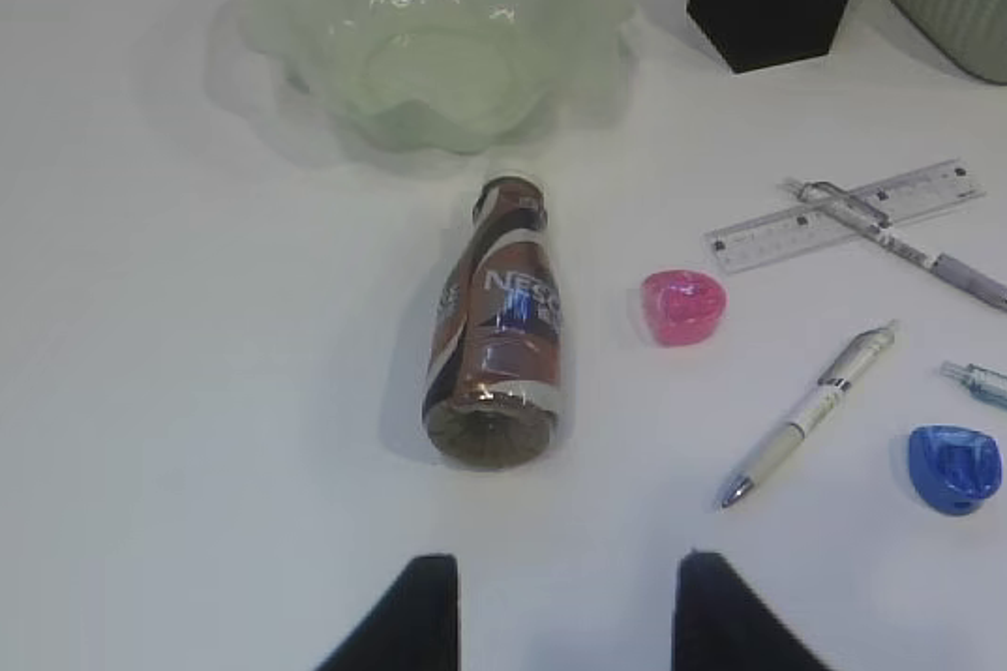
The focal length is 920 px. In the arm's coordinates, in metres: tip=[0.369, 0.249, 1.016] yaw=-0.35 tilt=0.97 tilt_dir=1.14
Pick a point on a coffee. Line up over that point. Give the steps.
Coffee: pixel (495, 323)
Where the gripper would land: below the image
Error right in the image ≈ -0.004 m
Error up in the image ≈ 0.197 m
Image right, in the arm's axes = (cos(yaw), sin(yaw)) = (cos(-0.35), sin(-0.35)) = (0.939, -0.343)
Image up, in the arm's axes = (-sin(yaw), cos(yaw)) = (0.343, 0.939)
Move = error right × image right + error up × image up = -0.004 × (0.939, -0.343) + 0.197 × (0.343, 0.939) = (0.064, 0.186) m
Goal = tip + move = (0.369, 0.249) + (0.064, 0.186) = (0.433, 0.435) m
Distance to move = √(0.064² + 0.186²) = 0.197 m
Lined up before the move (within 0.02 m)? 0.197 ≥ 0.02, so no
